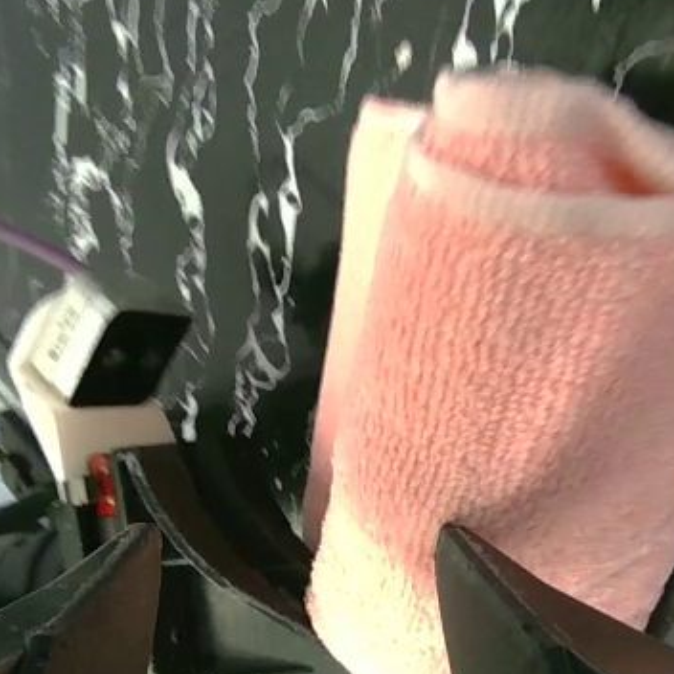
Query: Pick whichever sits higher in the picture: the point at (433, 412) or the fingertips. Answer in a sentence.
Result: The point at (433, 412) is higher in the picture.
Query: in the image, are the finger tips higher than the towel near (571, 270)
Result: No.
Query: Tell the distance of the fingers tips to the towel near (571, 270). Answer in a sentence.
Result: The fingertips are 7.1 centimetres from the towel near (571, 270).
